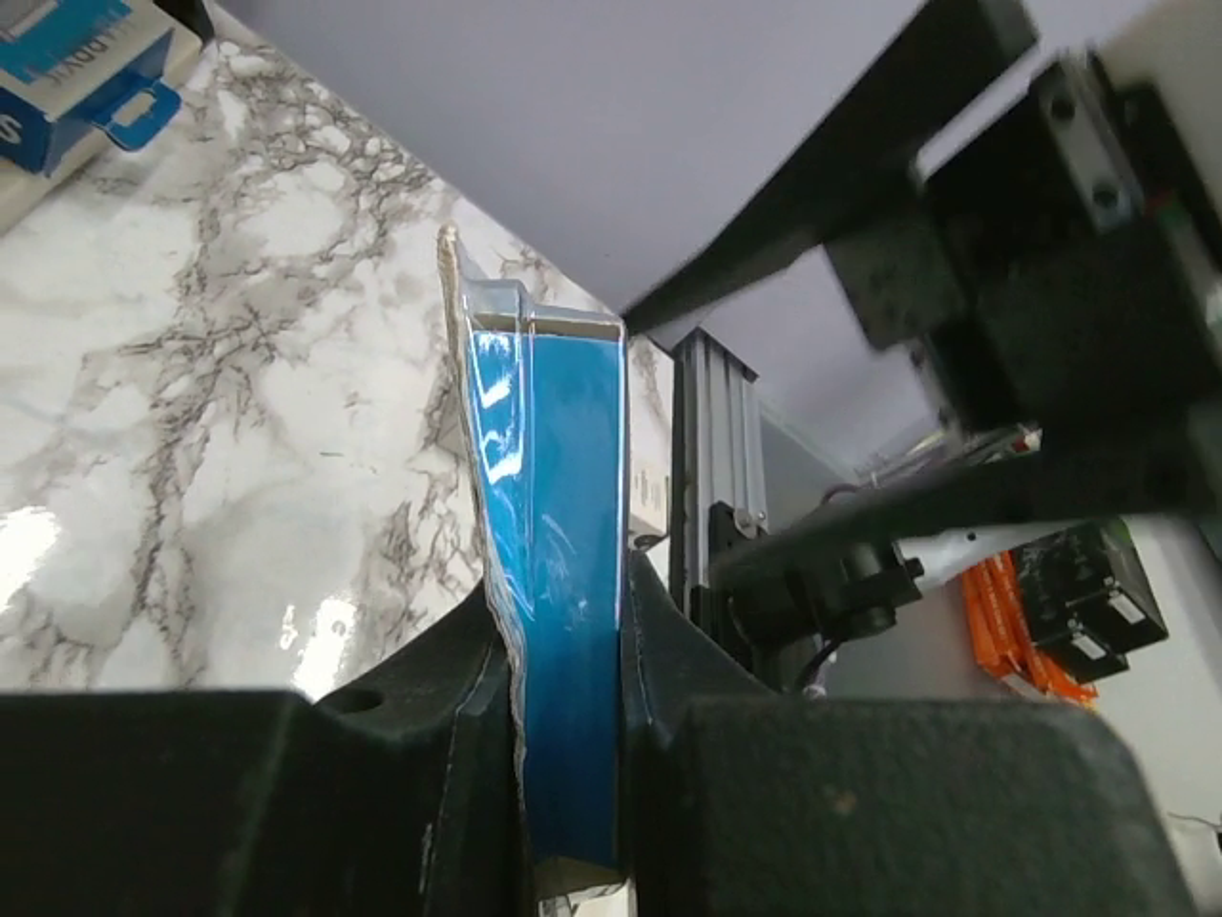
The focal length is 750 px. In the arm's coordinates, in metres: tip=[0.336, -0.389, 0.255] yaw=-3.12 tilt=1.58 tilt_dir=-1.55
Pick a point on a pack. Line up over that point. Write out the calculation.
Pack: at (568, 535)
Spot straight below the gripper: (200, 815)
Offset right in the image ≈ -0.031 m, ignoring height (the point only appears right of the landing spot because of the viewpoint)
Offset up in the image ≈ -0.026 m, ignoring height (the point only appears above the landing spot because of the viewpoint)
Image right, in the arm's axes = (cos(yaw), sin(yaw)) = (cos(-3.12), sin(-3.12)) = (-1.000, -0.022)
Image up, in the arm's axes = (-sin(yaw), cos(yaw)) = (0.022, -1.000)
Move = offset right × image right + offset up × image up = -0.031 × (-1.000, -0.022) + (-0.026) × (0.022, -1.000) = (0.030, 0.027) m
Target = tip + move = (0.336, -0.389) + (0.030, 0.027) = (0.366, -0.362) m
Distance to move = √(0.030² + 0.027²) = 0.040 m
Already lined up (within 0.02 m)? 0.040 ≥ 0.02, so no
